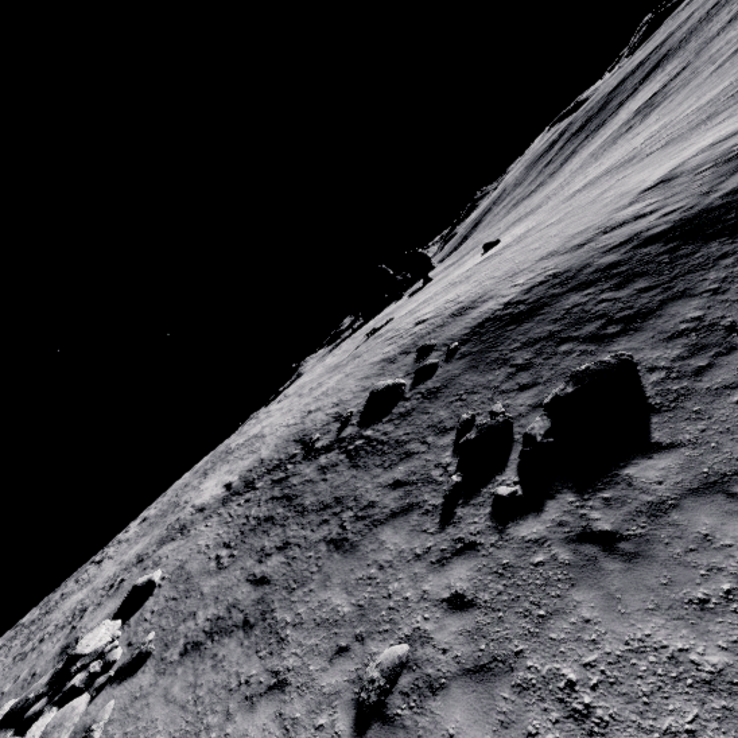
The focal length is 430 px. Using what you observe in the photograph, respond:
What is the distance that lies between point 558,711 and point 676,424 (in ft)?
15.7

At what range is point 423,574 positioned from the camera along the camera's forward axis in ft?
26.4

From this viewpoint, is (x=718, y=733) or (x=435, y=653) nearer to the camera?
(x=718, y=733)

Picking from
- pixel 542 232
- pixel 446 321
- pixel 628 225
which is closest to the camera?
pixel 628 225

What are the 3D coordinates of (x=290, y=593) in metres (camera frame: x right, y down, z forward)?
(-1.76, 5.09, 10.07)

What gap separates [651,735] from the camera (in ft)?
14.1

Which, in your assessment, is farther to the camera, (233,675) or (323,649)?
(233,675)

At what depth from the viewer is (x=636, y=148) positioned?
1125 inches

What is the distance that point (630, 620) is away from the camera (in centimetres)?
525

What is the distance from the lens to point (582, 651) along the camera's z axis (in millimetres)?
5342

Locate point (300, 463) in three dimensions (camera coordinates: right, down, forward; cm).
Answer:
(-251, 355, 1652)

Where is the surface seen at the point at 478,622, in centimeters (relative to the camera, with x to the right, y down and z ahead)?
(169, 385, 656)

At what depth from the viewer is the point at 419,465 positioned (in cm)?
1122

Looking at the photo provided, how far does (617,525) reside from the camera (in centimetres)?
635

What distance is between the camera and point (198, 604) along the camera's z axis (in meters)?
12.1

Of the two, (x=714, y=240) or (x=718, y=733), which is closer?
(x=718, y=733)

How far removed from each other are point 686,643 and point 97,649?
14056 millimetres

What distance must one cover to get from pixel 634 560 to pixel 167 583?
13.8 metres

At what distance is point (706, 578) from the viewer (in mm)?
5069

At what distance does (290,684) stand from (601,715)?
5.33 m

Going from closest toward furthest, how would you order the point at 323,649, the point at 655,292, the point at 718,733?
the point at 718,733, the point at 323,649, the point at 655,292

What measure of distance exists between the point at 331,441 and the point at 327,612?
26.5 feet

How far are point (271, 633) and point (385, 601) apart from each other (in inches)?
116
